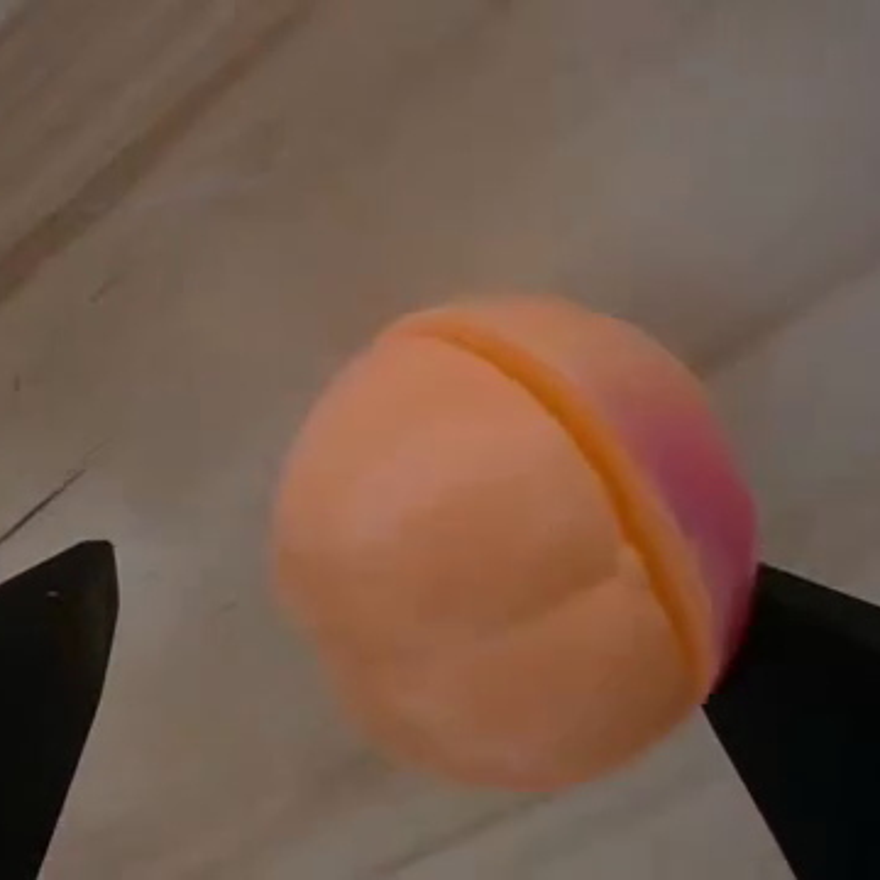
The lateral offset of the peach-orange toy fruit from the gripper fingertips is 0.9 centimetres right.
